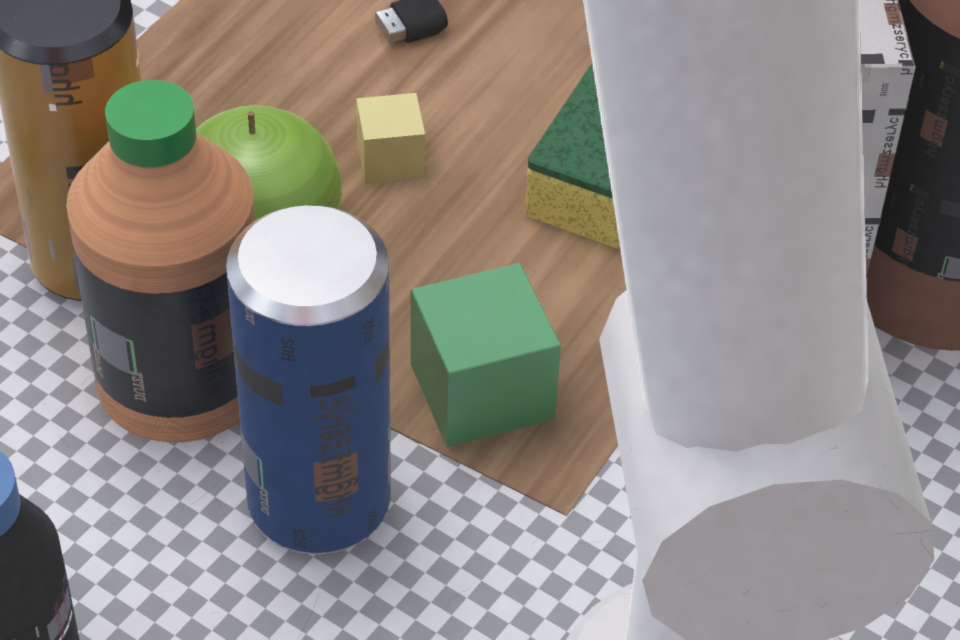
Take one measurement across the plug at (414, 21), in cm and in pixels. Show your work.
True size ≈ 3.2 cm
Edges: (375, 21), (447, 21)
Apparent size = 447 − 375 = 72 px
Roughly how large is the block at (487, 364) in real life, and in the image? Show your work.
True size ≈ 6.1 cm
Edges: (465, 276), (505, 431)
Apparent size = √((505 − 465)² + (431 − 276)²) = 160 px
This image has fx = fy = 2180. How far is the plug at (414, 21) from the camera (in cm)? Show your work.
Distance from the camera = focal length × true size / apparent size = 2180 × 3.2 / 72 = 96.9 cm
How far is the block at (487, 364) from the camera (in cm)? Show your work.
Distance from the camera = focal length × true size / apparent size = 2180 × 6.1 / 160 = 83.1 cm
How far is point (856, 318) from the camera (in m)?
0.555
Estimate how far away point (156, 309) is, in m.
0.770
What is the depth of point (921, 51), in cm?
77.5
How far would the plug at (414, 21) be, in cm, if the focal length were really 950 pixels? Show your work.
Distance from the camera = focal length × true size / apparent size = 950 × 3.2 / 72 = 42.2 cm
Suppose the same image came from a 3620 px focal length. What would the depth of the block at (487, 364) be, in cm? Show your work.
Distance from the camera = focal length × true size / apparent size = 3620 × 6.1 / 160 = 138.0 cm
